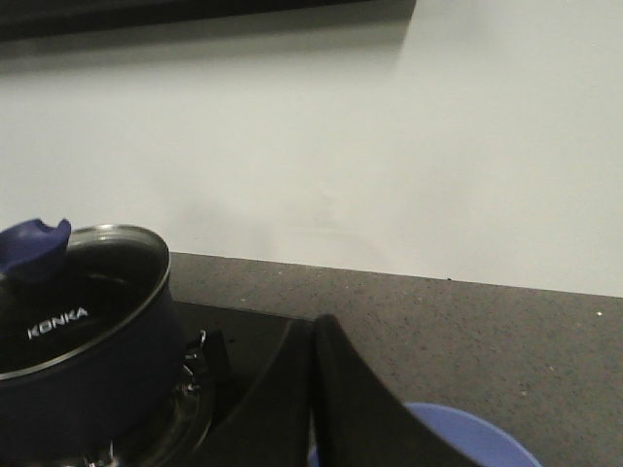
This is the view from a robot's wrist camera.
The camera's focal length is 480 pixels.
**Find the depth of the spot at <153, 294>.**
About 0.334 metres.

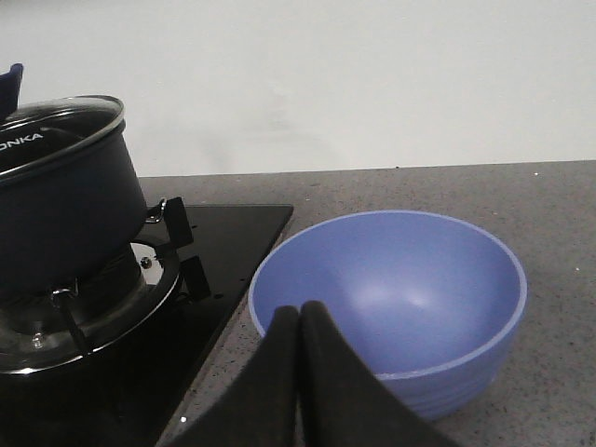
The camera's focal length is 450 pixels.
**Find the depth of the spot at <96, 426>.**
About 0.281 metres.

